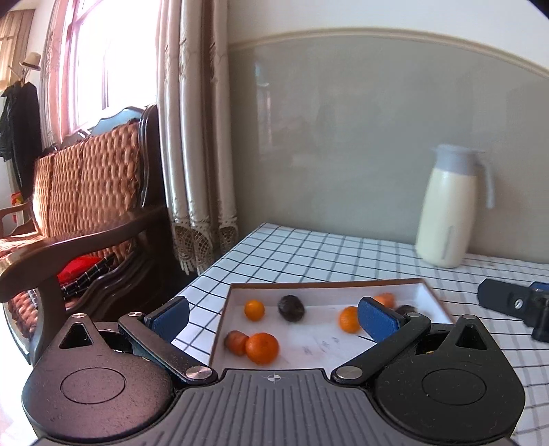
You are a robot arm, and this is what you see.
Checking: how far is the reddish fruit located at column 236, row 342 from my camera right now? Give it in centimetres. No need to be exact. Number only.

31

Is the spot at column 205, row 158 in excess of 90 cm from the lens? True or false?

False.

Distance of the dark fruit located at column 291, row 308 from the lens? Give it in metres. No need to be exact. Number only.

0.37

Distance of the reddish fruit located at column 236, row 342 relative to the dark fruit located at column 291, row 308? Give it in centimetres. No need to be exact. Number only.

10

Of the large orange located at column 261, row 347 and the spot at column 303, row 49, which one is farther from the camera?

spot at column 303, row 49

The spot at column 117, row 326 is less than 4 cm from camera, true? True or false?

False.

